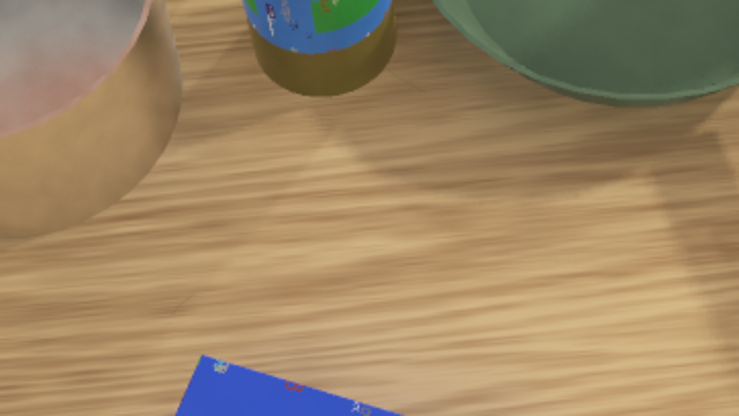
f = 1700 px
[request] does point [311, 404] sit further than 60 in away from the lens
True or false?
[reply] False.
[request] Let me know the depth of point [539, 21].
[reply] 34.8 in.
[request] Which of point [115, 17] and point [245, 392] is at the front, depth-wise?
[reply] Point [245, 392].
